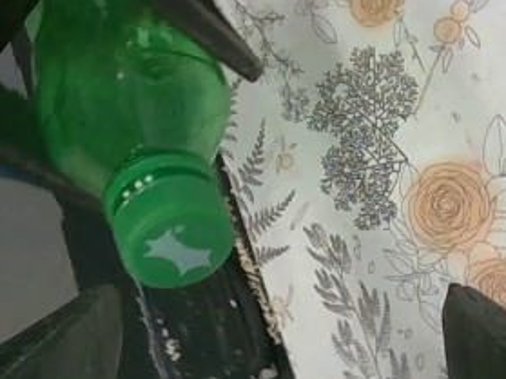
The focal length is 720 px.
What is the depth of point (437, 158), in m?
0.313
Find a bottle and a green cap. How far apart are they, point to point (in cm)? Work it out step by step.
Bottle: pixel (133, 97), depth ≈ 20.2 cm
Green cap: pixel (173, 233), depth ≈ 17.7 cm
Gap in the image plane ≈ 4.1 cm
Depth gap = 20.2 − 17.7 = 2.5 cm
Distance = √(gap in the image plane² + depth gap²) = √(4.1² + 2.5²) = 4.8 cm
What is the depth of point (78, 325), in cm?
11.9
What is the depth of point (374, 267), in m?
0.330
